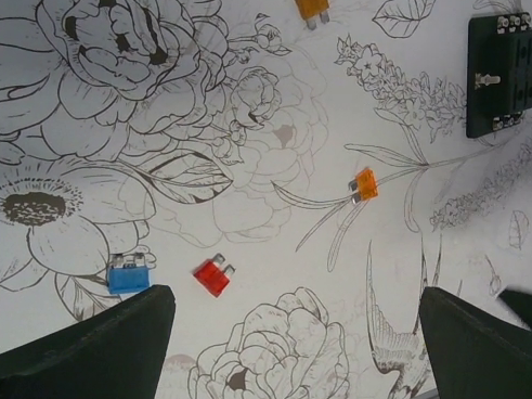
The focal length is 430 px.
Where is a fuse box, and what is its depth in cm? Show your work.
Location: (506, 74)
Edges: (504, 126), (507, 14)
Size in pixels = √((507 - 504)² + (126 - 14)²) = 112 px
True size ≈ 8.4 cm
Depth = focal length · true size / size in pixels = 430 · 8.4 / 112 = 32.2 cm
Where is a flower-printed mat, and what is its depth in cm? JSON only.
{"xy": [279, 112], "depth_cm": 23.6}
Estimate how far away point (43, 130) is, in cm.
17.6
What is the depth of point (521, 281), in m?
0.45
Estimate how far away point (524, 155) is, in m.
0.39
